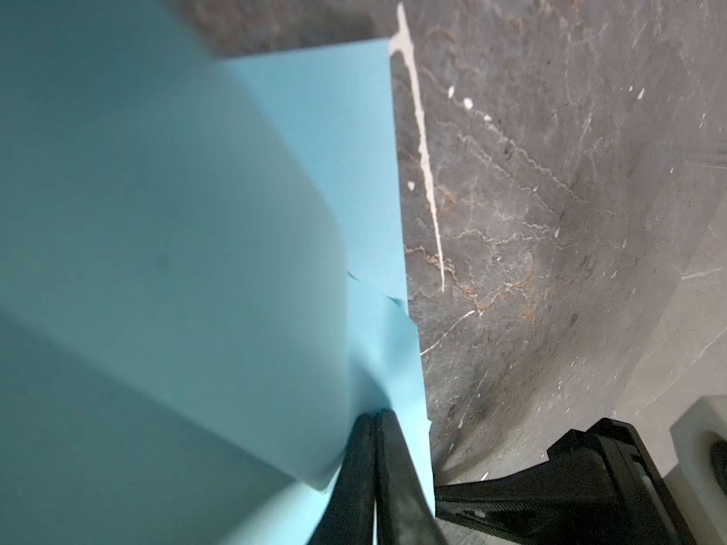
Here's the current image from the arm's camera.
Question: Need to know if the point at (344,436) is further from the camera than the point at (425,126).
Answer: Yep.

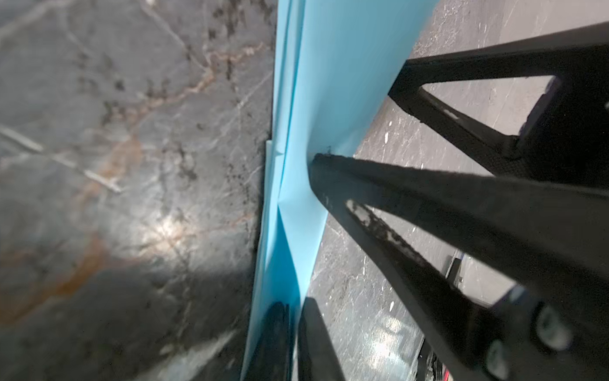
Question: Need to know if the point at (354,305) is further from the camera than the point at (199,175).
Answer: Yep.

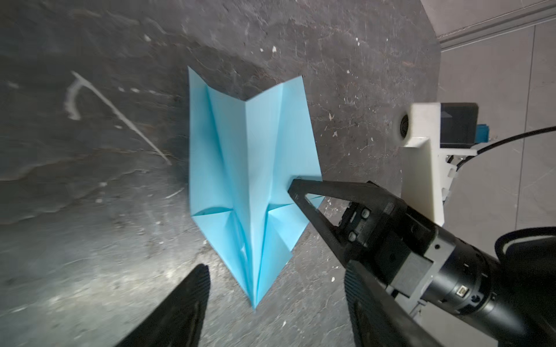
Question: Need to know if the point at (384,169) is further from the camera than the point at (227,12).
Answer: Yep.

